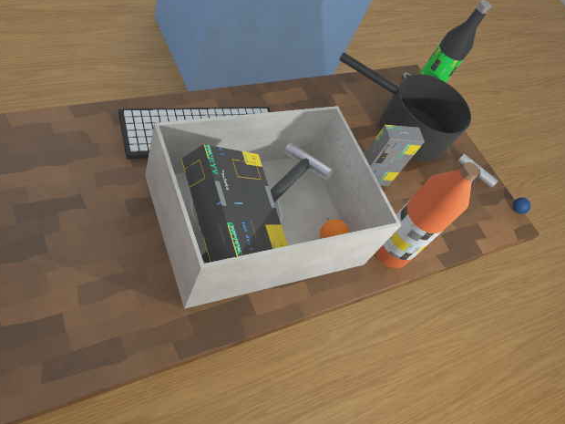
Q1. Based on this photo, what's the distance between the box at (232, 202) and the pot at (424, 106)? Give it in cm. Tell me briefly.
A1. Looks like 77.8 cm.

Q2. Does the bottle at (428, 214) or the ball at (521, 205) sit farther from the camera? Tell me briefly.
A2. The ball, I'd say.

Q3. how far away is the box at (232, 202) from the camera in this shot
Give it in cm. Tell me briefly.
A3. Roughly 92.9 cm.

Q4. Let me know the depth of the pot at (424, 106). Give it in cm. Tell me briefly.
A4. Looks like 147.9 cm.

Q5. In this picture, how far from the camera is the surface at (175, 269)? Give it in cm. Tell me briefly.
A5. Somewhere near 100.3 cm.

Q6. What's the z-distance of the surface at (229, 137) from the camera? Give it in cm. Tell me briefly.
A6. The camera is 109.0 cm from the surface at (229, 137).

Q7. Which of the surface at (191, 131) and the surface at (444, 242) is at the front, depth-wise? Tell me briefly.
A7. It looks like the surface at (191, 131) is nearer.

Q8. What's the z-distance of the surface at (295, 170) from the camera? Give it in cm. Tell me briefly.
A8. Close to 111.5 cm.

